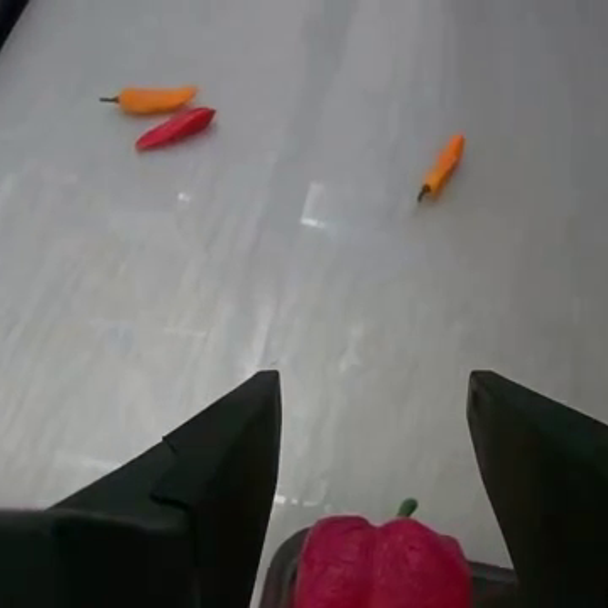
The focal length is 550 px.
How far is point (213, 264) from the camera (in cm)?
35.5
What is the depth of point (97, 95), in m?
0.400
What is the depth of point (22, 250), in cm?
35.1
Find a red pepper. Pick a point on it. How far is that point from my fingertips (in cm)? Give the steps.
Where the fingertips would meet: pixel (379, 405), depth ≈ 11.0 cm
Red pepper: pixel (191, 120), depth ≈ 38.5 cm
Forward = object depth - fingertip depth = 38.5 - 11.0 = 27.5 cm
Right of the fingertips ≈ -10.7 cm
Down from the fingertips ≈ -15.2 cm
Distance = √(forward² + right² + down²) = √(27.5² + (-10.7)² + (-15.2)²) = 33.2 cm
